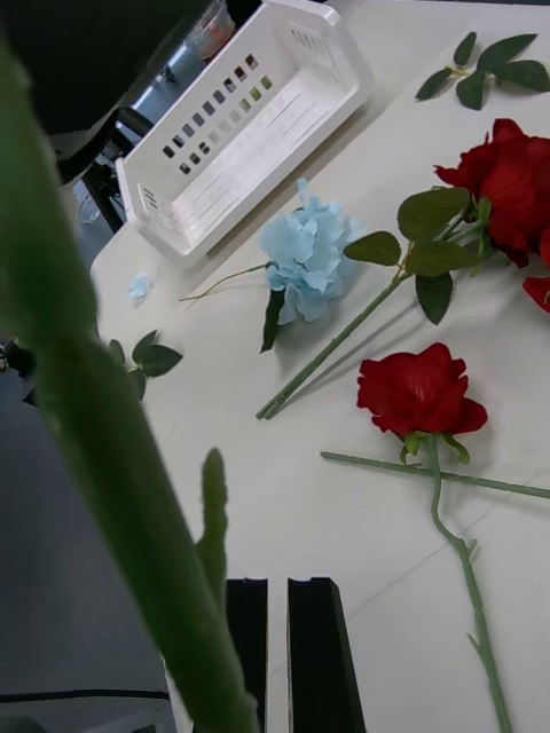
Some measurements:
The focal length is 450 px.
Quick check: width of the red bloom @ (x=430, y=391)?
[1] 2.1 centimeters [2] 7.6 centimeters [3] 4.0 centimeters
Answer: [2] 7.6 centimeters
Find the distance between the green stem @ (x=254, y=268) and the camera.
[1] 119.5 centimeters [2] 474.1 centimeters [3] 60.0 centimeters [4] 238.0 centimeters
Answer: [3] 60.0 centimeters
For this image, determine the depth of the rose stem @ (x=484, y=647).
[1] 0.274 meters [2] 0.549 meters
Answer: [1] 0.274 meters
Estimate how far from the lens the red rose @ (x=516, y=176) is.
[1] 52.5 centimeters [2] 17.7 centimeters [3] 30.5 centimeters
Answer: [3] 30.5 centimeters
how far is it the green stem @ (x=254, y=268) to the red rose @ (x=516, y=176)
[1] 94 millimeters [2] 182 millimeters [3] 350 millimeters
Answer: [3] 350 millimeters
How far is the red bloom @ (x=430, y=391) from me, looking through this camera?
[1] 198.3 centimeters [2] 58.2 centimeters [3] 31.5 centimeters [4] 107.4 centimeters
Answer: [3] 31.5 centimeters
